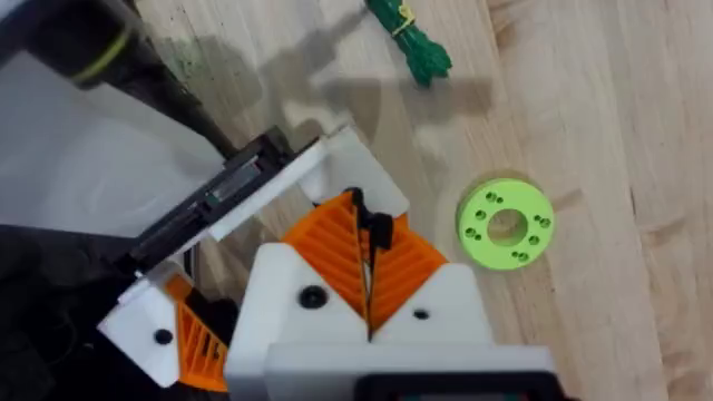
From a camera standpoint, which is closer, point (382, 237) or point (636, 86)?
point (382, 237)

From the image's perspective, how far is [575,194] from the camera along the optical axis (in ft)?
1.279

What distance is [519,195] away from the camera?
0.370 meters

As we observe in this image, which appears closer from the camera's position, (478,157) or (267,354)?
(267,354)

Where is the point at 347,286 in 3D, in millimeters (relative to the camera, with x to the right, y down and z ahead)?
(-5, 35, 154)

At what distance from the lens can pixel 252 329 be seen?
12.4 centimetres

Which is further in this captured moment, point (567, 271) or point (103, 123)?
point (567, 271)

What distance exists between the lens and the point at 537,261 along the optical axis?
0.406 m

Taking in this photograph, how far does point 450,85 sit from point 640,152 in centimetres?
18.9

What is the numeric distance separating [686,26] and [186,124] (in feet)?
1.355

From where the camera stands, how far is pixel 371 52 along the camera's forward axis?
359mm

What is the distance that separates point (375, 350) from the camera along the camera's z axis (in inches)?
4.41

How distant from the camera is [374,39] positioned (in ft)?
1.169

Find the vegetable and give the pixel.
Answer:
[409,29]

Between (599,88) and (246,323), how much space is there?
371 millimetres

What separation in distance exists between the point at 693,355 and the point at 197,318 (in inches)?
19.62

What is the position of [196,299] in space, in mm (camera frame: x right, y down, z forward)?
(-97, 61, 239)

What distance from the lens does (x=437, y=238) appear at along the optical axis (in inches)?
15.80
